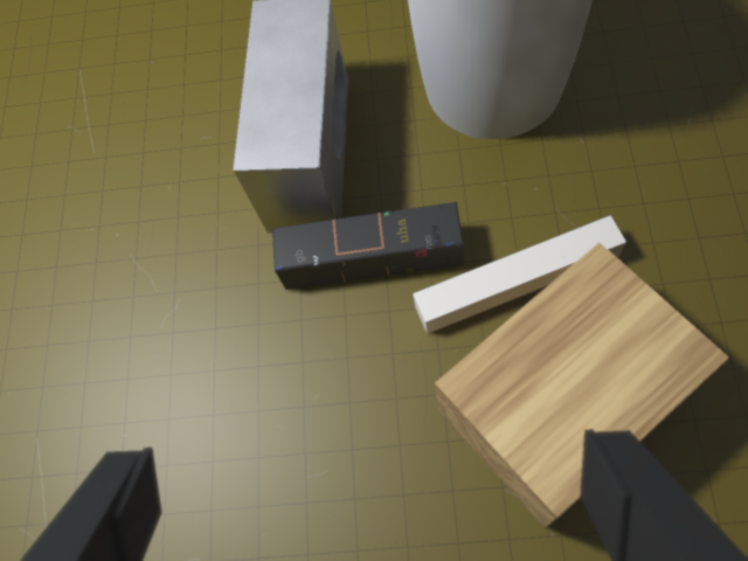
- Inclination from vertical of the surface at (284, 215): 0 degrees
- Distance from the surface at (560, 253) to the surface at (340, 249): 10.5cm
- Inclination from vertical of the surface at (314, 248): 90 degrees
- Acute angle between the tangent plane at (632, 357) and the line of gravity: 90 degrees
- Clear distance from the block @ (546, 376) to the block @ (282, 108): 10.5cm
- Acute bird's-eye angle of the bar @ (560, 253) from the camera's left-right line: 21 degrees
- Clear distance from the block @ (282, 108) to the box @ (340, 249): 0.6cm
